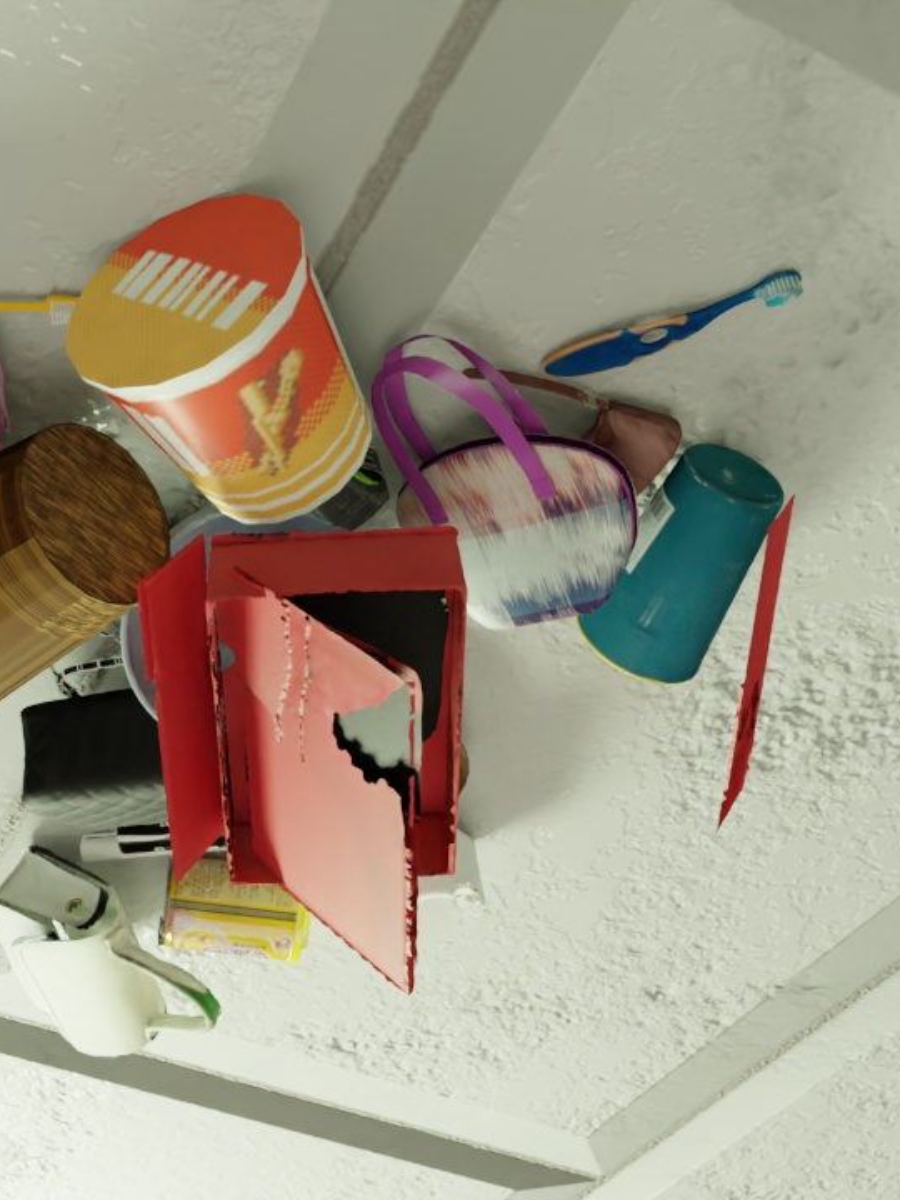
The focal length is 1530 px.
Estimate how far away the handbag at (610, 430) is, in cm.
82.0
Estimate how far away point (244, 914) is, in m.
1.061
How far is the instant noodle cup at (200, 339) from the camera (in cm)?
75.6
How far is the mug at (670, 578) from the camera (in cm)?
85.4
